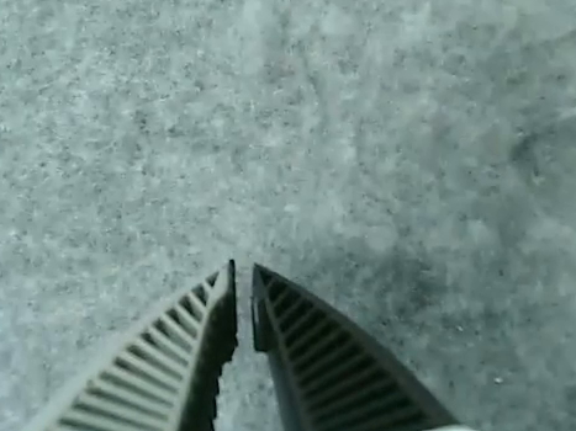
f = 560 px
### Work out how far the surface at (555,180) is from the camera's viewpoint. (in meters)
0.152 m

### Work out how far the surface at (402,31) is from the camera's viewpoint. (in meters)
0.164 m

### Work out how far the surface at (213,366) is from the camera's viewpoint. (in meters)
0.107 m

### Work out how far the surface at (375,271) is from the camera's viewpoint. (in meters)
0.152 m

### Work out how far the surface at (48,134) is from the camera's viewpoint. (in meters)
0.167 m

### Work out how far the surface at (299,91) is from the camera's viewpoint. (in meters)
0.163 m

